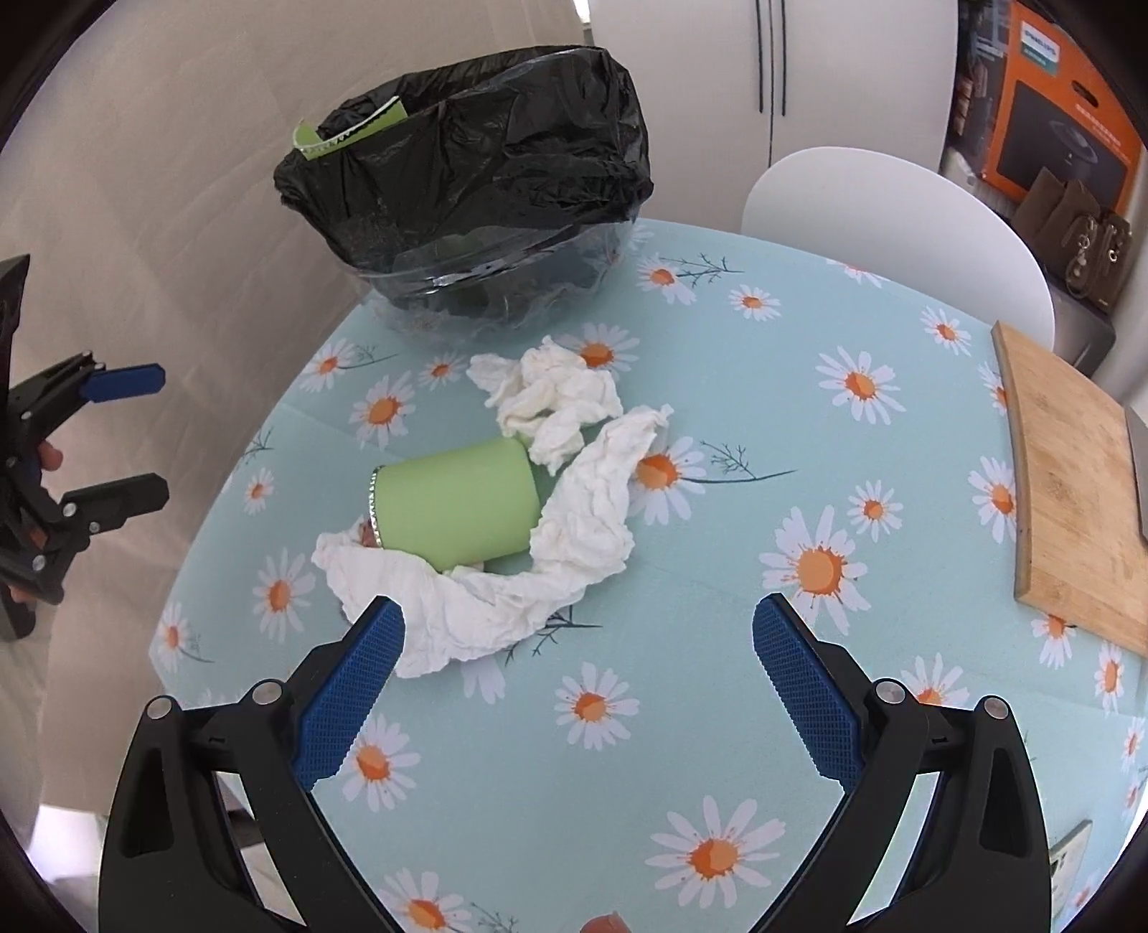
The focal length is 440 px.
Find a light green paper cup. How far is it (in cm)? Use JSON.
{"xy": [455, 502], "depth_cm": 20.4}
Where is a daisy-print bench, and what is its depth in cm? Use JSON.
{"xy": [717, 647], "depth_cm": 19.4}
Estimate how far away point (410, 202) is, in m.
0.183
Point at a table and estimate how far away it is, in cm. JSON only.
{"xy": [646, 753], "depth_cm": 17.6}
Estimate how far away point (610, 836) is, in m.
0.157
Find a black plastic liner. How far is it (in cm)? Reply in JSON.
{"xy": [496, 185], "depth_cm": 17.5}
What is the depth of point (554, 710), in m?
0.193
